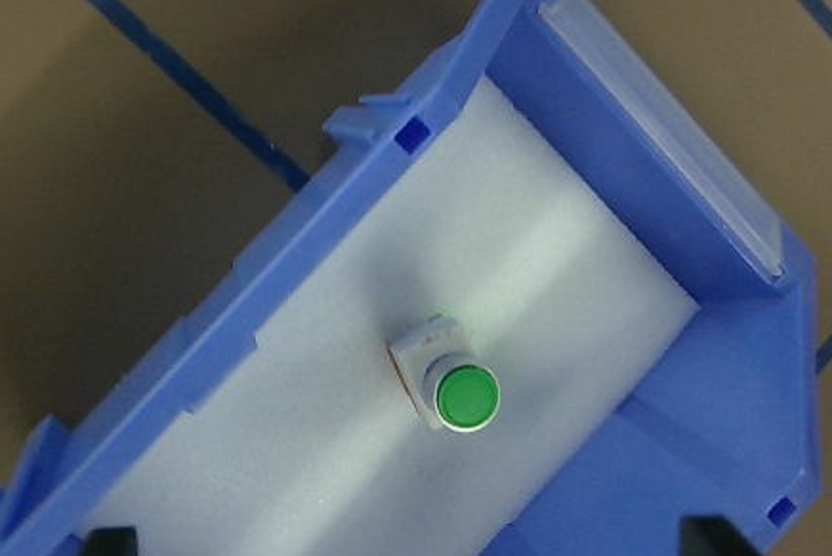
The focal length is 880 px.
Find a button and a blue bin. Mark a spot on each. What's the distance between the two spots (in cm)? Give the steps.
Button: at (466, 398), depth: about 38.1 cm
Blue bin: at (739, 383), depth: about 38.5 cm
Offset in the image plane: about 12.0 cm
Depth offset = 38.5 - 38.1 = 0.4 cm
Straight-line distance = sqrt(offset in the image plane^2 + depth offset^2) = sqrt(12.0^2 + 0.4^2) = 12.0 cm
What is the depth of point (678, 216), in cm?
39.3
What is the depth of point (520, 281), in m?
0.423
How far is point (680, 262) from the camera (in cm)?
42.2
